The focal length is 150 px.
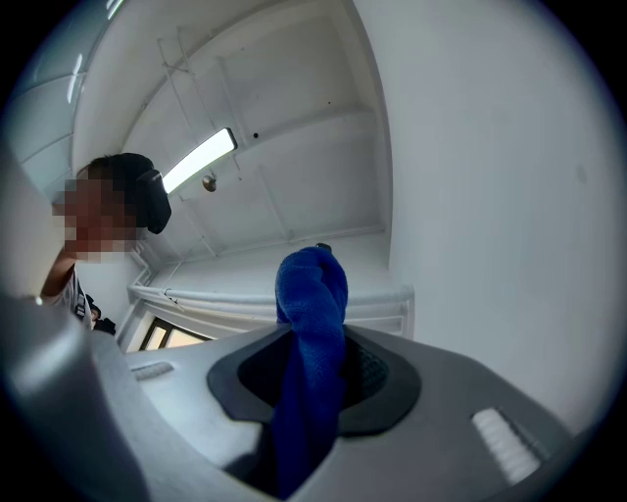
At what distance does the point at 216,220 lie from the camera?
2.191m

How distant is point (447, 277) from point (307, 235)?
6.140 feet

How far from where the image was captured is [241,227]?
2245mm

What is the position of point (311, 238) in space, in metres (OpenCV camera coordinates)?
(-0.032, -0.194, 2.095)

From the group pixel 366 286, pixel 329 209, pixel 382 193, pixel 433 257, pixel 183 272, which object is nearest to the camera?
pixel 433 257

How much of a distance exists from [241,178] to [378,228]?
1900mm

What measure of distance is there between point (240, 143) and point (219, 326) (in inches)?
89.22

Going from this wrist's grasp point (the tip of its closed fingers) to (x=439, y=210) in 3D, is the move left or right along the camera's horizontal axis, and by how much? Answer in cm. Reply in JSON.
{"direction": "right", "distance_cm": 45.4}

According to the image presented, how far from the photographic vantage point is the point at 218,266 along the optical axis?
2.260 metres

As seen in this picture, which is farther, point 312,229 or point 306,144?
point 312,229

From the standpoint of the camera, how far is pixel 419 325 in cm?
68.6

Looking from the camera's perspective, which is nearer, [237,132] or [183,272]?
[237,132]

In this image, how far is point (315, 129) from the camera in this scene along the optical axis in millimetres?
1312

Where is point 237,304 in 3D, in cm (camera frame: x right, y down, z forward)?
(-61.6, 42.4, 110.1)

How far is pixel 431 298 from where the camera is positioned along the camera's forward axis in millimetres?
544

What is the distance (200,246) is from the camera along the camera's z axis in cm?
259.4

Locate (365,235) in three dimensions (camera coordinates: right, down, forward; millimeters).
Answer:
(665, -210, 1814)

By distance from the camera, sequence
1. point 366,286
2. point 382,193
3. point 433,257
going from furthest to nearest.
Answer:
point 382,193
point 366,286
point 433,257

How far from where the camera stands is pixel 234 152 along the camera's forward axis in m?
1.509

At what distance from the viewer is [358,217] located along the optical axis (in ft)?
6.258

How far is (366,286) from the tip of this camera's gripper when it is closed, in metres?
1.315

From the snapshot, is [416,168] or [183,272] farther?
[183,272]

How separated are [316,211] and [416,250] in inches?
57.07

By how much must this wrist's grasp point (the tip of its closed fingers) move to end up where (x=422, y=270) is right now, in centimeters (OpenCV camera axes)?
(54.4, 3.4, 52.5)

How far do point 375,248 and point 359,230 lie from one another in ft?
1.258

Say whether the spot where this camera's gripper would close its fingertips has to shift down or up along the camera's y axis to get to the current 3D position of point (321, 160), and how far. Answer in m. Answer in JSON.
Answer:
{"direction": "up", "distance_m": 1.094}

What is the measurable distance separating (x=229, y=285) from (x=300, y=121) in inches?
84.76
